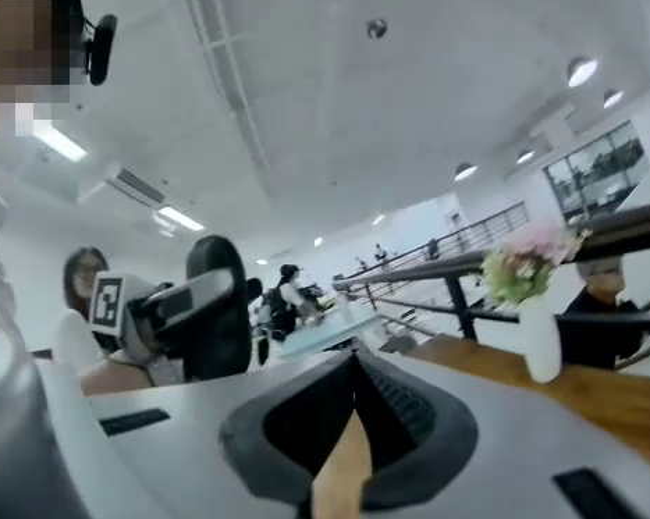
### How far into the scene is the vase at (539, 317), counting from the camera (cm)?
27

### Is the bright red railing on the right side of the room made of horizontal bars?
It does have horizontal bars, but the railing is dark, not bright red.

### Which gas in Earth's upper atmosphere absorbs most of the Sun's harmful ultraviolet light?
Ozone

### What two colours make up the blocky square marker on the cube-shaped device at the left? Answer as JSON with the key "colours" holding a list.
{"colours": ["black", "white"]}

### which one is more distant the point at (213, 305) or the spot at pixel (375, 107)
spot at pixel (375, 107)

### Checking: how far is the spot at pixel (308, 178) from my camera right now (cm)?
441

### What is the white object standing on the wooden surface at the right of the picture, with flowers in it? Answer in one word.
Vase

